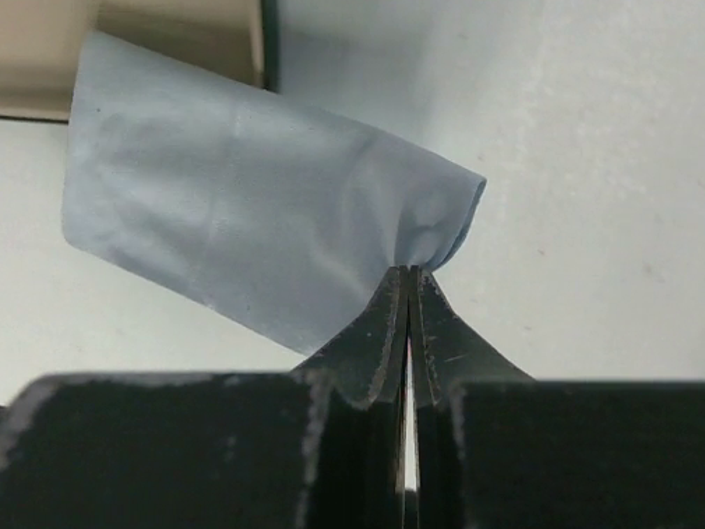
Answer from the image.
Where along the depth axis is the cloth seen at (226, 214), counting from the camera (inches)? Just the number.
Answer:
5.9
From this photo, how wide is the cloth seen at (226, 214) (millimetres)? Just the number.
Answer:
66
